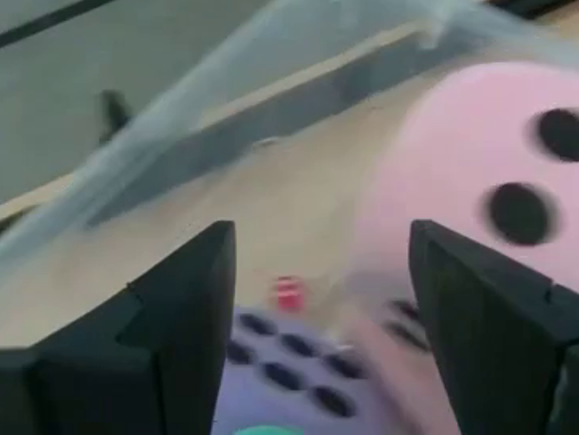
Starting a slow upward pan at the bottom of the picture, which would a viewer see before the other: the pink die @ [539, 160] or the tiny purple die @ [298, 384]? the tiny purple die
If a tool must reach the tiny purple die @ [298, 384] from the side not facing the pink die @ [539, 160], is that left or right, from the camera's view? left
